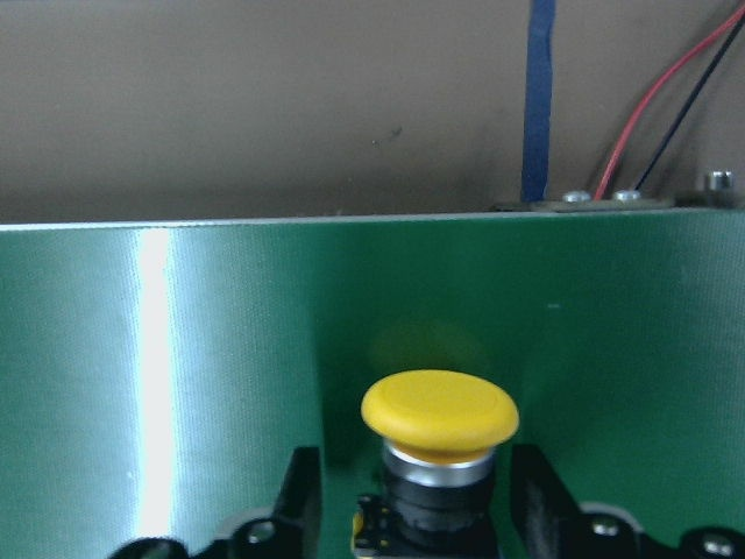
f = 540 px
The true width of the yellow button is 38mm.
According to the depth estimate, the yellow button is 128mm from the camera.
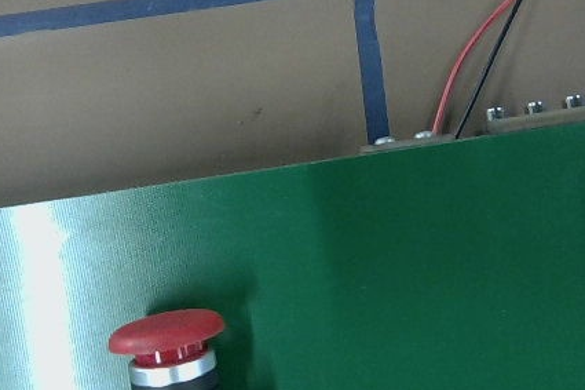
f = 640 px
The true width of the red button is 19mm.
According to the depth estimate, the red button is 217mm from the camera.
